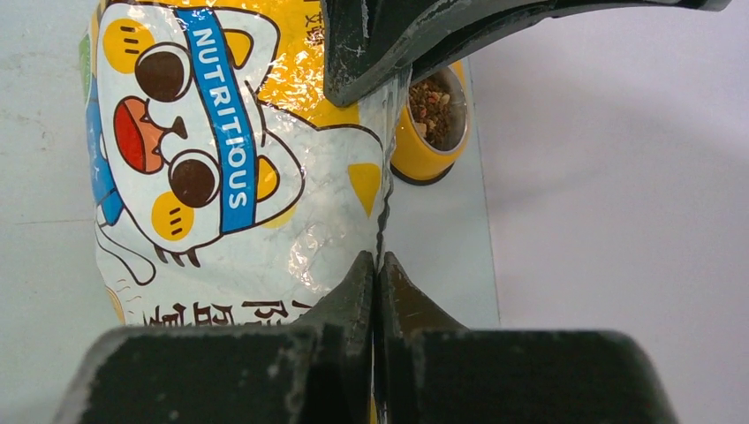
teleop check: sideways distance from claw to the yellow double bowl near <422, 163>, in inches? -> right: 2.5 inches
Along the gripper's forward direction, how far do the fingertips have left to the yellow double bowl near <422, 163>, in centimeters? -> 30.0 centimeters
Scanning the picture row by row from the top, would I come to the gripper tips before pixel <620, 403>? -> yes
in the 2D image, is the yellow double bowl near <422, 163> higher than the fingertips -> yes
